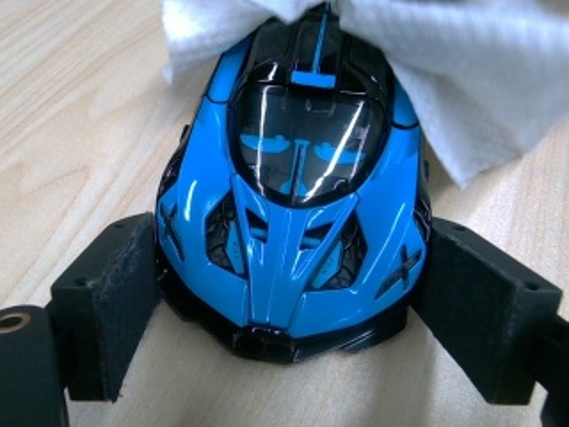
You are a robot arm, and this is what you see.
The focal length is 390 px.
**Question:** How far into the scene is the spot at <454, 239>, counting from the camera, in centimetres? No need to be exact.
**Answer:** About 8 centimetres.

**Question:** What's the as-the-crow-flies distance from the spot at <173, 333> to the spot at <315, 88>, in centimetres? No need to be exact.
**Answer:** About 7 centimetres.

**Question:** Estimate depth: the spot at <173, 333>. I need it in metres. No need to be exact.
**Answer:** About 0.10 metres.

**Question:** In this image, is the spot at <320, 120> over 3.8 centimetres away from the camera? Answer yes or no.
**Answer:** Yes.

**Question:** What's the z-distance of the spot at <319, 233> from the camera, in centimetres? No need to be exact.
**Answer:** About 8 centimetres.

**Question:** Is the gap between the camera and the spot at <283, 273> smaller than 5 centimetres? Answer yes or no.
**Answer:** No.

